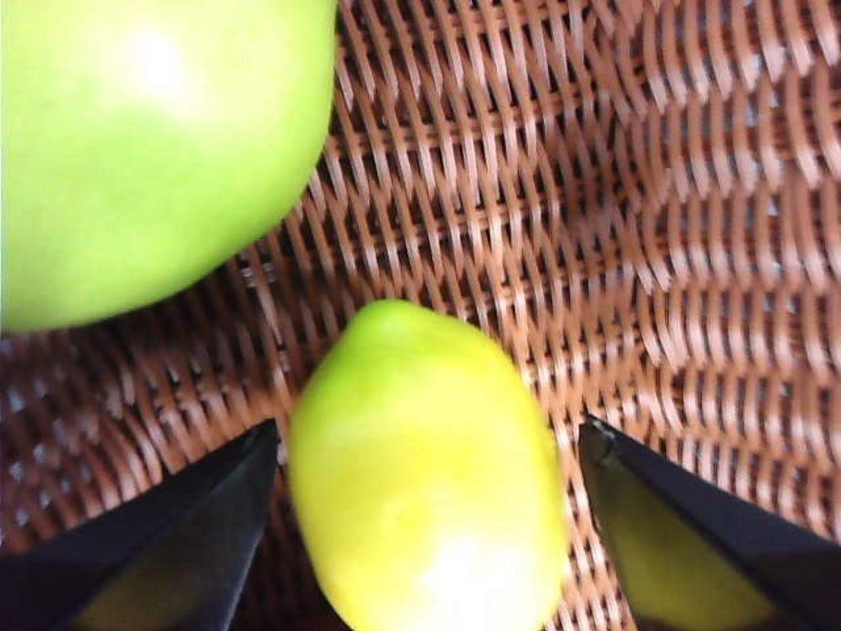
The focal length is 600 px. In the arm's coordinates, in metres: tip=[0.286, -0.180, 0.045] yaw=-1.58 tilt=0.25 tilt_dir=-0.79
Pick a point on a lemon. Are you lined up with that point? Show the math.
Lemon: pixel (429, 487)
Spot straight below the gripper: (429, 436)
Error right in the picture: about -0.004 m
Error up in the picture: about 0.000 m
Picture right, in the arm's axes = (cos(yaw), sin(yaw)) = (cos(-1.58), sin(-1.58)) = (-0.009, -1.000)
Picture up, in the arm's axes = (-sin(yaw), cos(yaw)) = (1.000, -0.009)
Move = error right * picture right + error up * picture up = -0.004 * (-0.009, -1.000) + 0.000 * (1.000, -0.009) = (0.000, 0.004) m
Goal = tip + move = (0.286, -0.180) + (0.000, 0.004) = (0.286, -0.176) m
Length of the move = sqrt(0.000^2 + 0.004^2) = 0.004 m
Lined up (within 0.02 m)? 0.004 < 0.02, so yes
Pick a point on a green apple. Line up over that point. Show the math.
Green apple: pixel (146, 146)
Spot straight below the gripper: (429, 436)
Error right in the picture: about -0.043 m
Error up in the picture: about 0.058 m
Picture right, in the arm's axes = (cos(yaw), sin(yaw)) = (cos(-1.58), sin(-1.58)) = (-0.009, -1.000)
Picture up, in the arm's axes = (-sin(yaw), cos(yaw)) = (1.000, -0.009)
Move = error right * picture right + error up * picture up = -0.043 * (-0.009, -1.000) + 0.058 * (1.000, -0.009) = (0.058, 0.042) m
Goal = tip + move = (0.286, -0.180) + (0.058, 0.042) = (0.344, -0.138) m
Length of the move = sqrt(0.058^2 + 0.042^2) = 0.072 m
Lined up before the move (within 0.02 m)? 0.072 >= 0.02, so no
